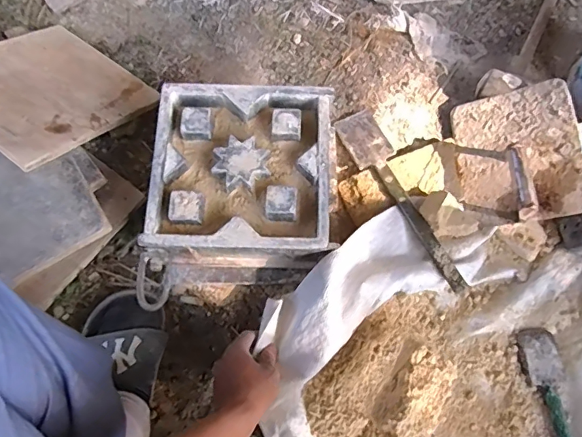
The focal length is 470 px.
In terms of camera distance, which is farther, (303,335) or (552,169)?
(552,169)

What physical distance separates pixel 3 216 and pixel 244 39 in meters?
0.480

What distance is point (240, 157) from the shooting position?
61.1 cm

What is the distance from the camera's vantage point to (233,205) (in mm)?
620

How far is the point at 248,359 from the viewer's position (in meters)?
0.561

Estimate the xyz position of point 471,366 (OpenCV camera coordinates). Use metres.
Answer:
(0.250, 0.205, 0.653)

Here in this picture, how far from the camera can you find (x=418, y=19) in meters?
0.827

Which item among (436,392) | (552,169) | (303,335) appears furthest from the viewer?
(552,169)

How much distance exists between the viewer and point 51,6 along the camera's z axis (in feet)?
2.753

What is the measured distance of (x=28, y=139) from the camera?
645mm

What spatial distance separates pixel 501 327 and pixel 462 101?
1.211 ft

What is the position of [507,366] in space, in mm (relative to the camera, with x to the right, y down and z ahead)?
(301, 205, 655)

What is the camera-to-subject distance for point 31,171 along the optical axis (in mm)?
646

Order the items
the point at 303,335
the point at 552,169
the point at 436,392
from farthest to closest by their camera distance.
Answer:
the point at 552,169, the point at 303,335, the point at 436,392

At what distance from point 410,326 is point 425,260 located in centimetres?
9.4

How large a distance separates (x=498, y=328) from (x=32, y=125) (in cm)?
71.8

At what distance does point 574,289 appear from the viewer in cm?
69.0

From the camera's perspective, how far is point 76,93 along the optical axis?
72.2cm

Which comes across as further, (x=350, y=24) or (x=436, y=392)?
(x=350, y=24)

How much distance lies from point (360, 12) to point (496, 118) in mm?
296

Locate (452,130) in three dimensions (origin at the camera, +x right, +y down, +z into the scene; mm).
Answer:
(261, -142, 758)

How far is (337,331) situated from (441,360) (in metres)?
0.127

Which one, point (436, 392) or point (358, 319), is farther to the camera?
point (358, 319)
